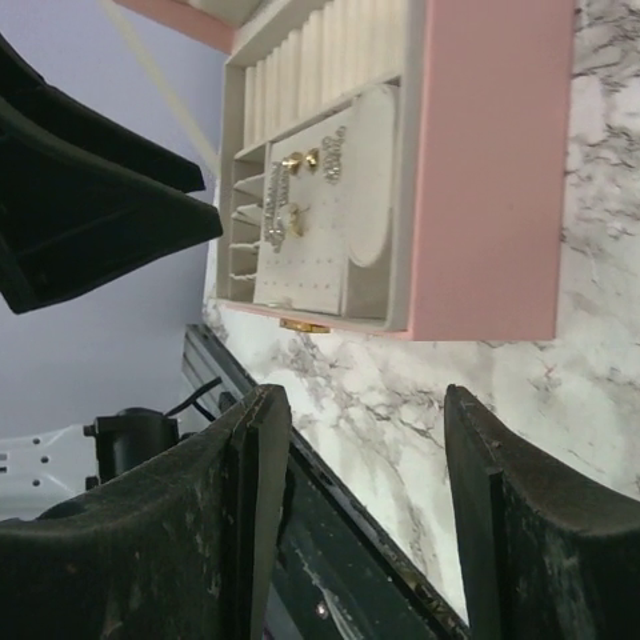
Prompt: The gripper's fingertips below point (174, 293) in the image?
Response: yes

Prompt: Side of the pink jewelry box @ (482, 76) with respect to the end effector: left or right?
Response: right

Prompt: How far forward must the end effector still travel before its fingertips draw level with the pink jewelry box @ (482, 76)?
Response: about 13.3 centimeters

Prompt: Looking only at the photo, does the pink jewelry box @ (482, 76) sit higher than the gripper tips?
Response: yes

